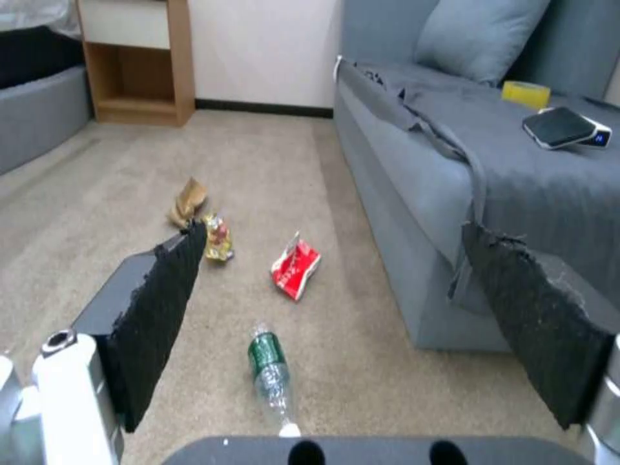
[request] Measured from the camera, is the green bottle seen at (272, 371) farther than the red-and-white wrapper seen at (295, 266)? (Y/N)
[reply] N
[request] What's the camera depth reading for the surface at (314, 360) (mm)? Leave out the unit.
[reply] 608
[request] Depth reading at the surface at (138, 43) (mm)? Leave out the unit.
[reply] 1434
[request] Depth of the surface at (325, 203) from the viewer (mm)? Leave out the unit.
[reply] 1097
